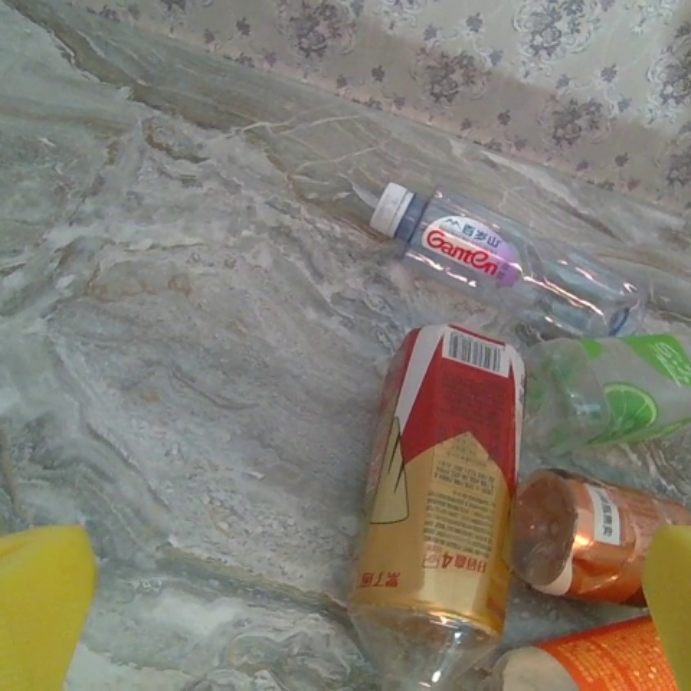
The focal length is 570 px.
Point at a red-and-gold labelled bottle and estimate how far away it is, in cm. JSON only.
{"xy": [428, 598], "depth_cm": 21.3}
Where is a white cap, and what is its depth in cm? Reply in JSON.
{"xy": [396, 197], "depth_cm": 35.6}
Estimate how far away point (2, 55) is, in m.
0.389
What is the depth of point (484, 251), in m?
0.343
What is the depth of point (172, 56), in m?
0.436
